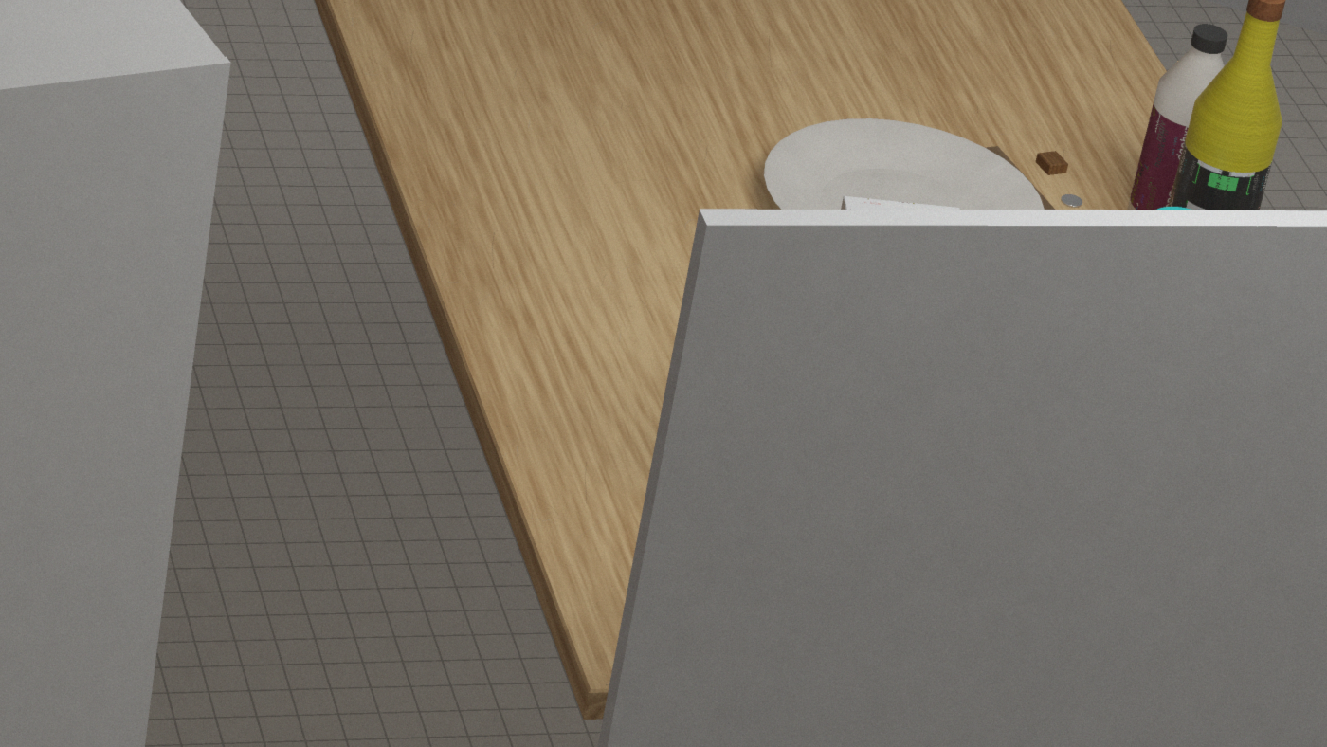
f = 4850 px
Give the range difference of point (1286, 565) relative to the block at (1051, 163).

-0.77 meters

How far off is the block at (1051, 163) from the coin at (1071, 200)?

0.05 meters

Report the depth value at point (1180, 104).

4.21 meters

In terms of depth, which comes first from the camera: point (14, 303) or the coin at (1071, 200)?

point (14, 303)

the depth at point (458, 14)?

4.42 meters

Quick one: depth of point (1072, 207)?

4.30 meters

